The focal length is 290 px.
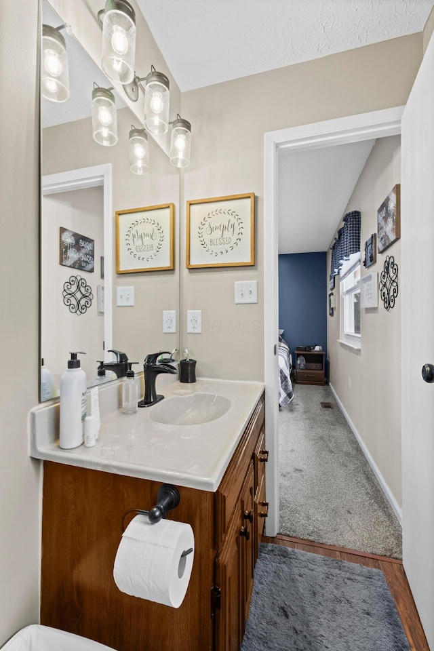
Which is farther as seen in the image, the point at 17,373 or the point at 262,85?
the point at 262,85

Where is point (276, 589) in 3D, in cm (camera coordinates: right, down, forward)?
(26, 116, 128)

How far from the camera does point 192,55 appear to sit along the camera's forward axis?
4.94ft

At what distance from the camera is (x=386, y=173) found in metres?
2.05

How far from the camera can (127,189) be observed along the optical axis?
1300 millimetres

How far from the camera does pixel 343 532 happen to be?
5.36 ft

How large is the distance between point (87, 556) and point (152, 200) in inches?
57.0

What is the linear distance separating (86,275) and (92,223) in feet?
0.66

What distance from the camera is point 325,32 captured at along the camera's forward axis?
1375 millimetres

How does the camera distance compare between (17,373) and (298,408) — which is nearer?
(17,373)

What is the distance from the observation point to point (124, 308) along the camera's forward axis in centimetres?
131

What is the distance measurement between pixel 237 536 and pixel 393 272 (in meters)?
1.73

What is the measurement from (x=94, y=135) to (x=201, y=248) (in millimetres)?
760

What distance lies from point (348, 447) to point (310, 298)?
3.74 m

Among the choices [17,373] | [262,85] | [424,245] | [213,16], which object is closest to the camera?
[17,373]

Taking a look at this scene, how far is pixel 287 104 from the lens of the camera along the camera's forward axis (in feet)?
5.08

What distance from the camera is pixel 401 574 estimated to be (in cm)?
137

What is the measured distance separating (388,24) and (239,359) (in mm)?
1715

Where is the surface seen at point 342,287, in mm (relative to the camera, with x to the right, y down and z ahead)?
(1803, -540, 4207)

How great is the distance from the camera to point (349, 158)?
2654 mm

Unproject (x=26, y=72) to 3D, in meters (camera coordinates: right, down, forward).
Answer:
(-0.49, -0.65, 0.75)

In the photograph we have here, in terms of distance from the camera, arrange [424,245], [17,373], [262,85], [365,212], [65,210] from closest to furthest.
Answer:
[17,373]
[65,210]
[424,245]
[262,85]
[365,212]

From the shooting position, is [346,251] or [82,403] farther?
[346,251]
